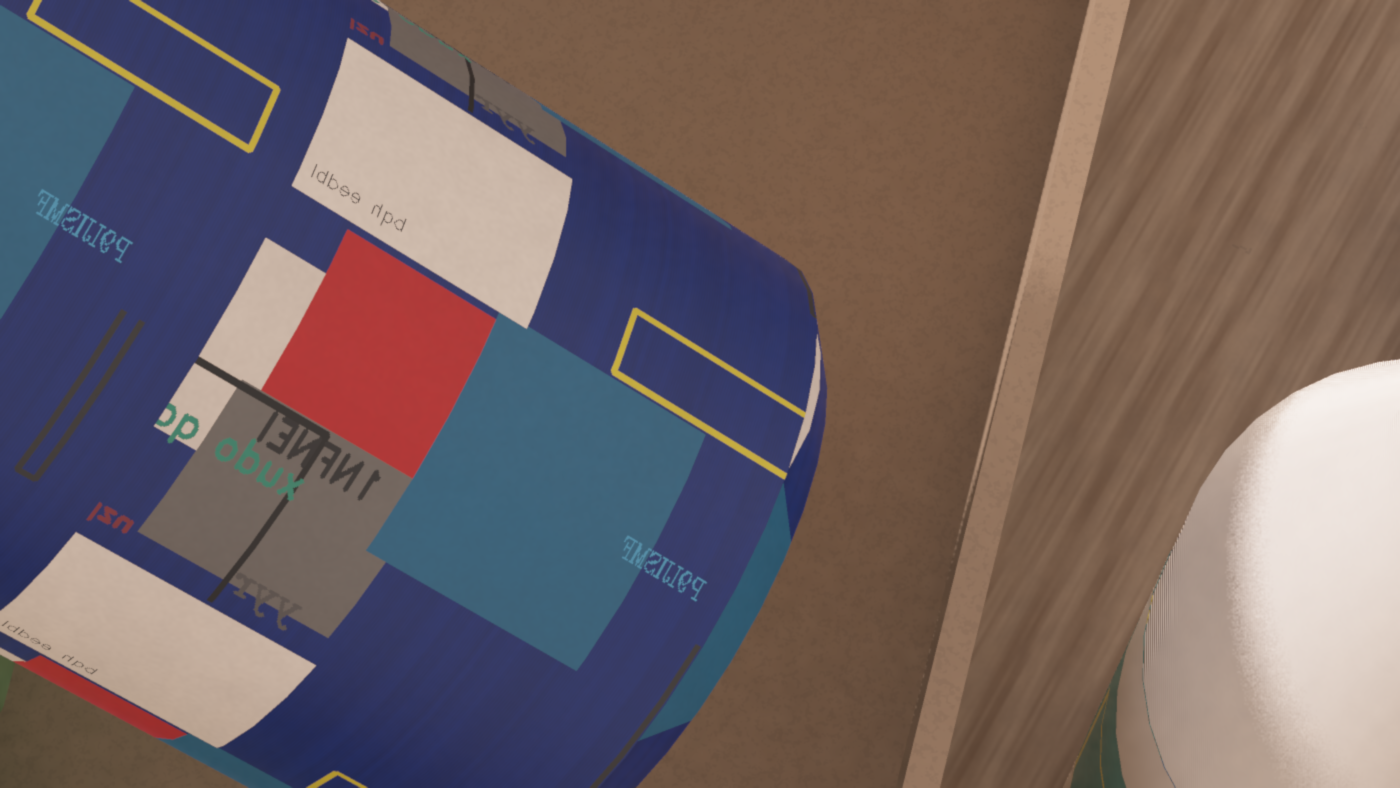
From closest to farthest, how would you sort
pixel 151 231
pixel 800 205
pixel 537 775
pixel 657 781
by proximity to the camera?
1. pixel 151 231
2. pixel 537 775
3. pixel 657 781
4. pixel 800 205

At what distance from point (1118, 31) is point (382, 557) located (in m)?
0.122

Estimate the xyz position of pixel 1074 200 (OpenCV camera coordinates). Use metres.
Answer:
(0.044, -0.023, 0.401)

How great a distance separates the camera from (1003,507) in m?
0.388

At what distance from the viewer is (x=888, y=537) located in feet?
1.672

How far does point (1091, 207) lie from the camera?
533 millimetres

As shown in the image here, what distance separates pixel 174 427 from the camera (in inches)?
13.13

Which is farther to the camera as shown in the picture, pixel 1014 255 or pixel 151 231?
pixel 1014 255

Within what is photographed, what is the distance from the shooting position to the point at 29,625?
0.350 meters

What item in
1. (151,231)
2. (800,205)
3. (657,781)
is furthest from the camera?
(800,205)

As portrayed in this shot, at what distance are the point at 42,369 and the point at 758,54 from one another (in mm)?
227

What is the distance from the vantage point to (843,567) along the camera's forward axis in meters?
0.508

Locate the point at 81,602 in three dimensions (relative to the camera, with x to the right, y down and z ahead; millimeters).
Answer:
(-63, 21, 345)

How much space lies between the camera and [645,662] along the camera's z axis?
35.1 cm

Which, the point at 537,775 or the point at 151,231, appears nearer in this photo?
the point at 151,231

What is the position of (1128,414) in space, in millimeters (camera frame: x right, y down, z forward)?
(66, 3, 520)

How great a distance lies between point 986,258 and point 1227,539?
174 millimetres

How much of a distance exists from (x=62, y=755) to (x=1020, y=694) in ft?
0.464

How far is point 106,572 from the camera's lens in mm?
341

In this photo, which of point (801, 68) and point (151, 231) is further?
point (801, 68)

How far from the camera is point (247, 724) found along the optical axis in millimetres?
355

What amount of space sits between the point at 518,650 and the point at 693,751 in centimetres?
15.3
